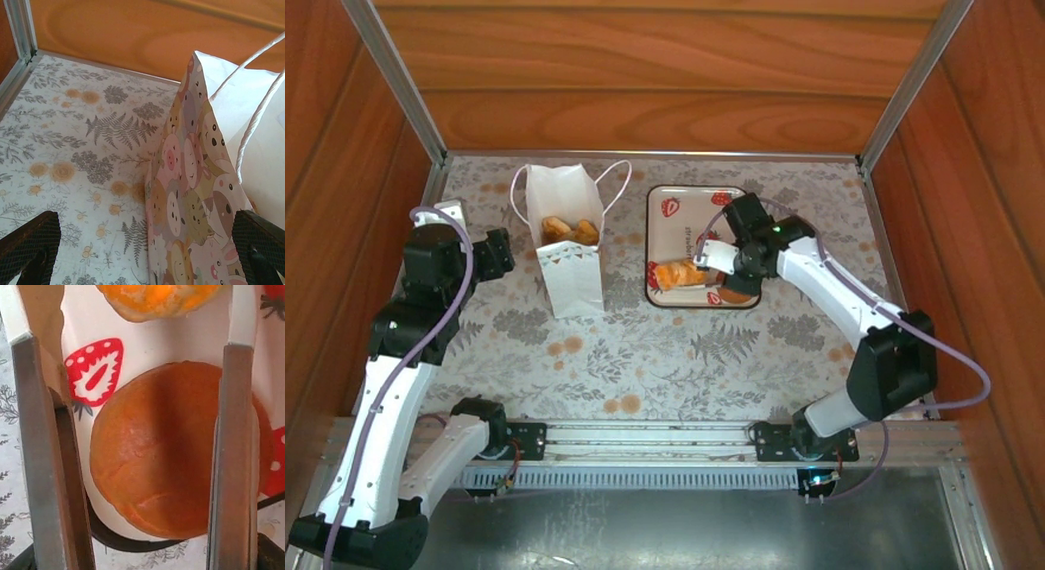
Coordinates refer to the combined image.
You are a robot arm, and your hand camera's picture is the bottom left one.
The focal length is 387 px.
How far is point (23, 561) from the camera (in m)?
0.077
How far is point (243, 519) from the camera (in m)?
0.075
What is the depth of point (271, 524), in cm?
26.2
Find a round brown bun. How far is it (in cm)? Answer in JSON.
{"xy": [158, 451], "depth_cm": 17.7}
